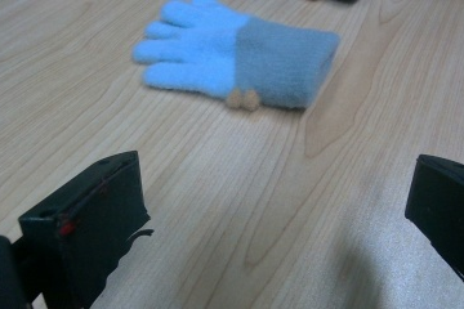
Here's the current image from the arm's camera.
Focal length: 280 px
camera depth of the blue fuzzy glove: 6.7 inches
